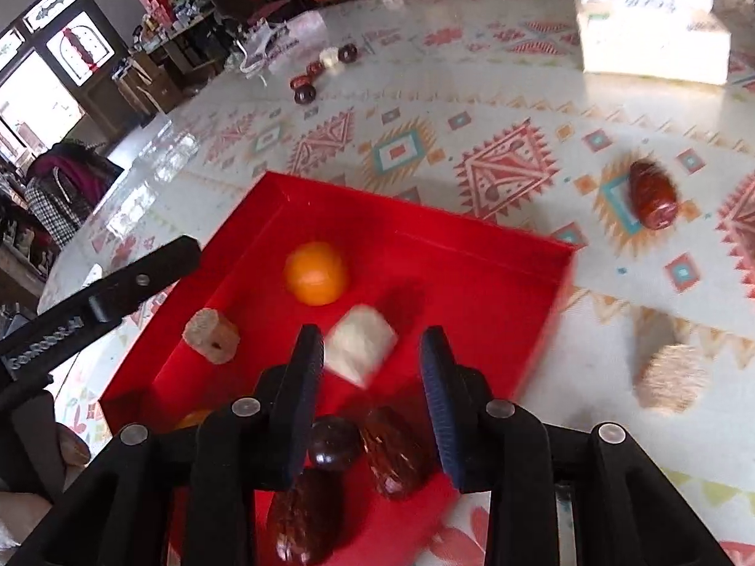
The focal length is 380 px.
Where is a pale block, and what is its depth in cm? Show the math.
Location: (360, 347)
Opposite edges: (336, 376), (379, 312)
Apparent size = √((379 - 336)² + (376 - 312)²) = 77 px
Actual size ≈ 3.9 cm
Depth = focal length × actual size / apparent size = 380 × 3.9 / 77 = 19.2 cm
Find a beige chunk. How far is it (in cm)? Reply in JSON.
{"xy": [670, 376], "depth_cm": 11.2}
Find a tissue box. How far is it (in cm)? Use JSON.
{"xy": [651, 41], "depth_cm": 20.6}
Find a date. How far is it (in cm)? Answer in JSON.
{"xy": [651, 195], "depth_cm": 15.5}
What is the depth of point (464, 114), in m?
0.296
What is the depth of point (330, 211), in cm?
27.7
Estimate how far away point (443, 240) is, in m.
0.213
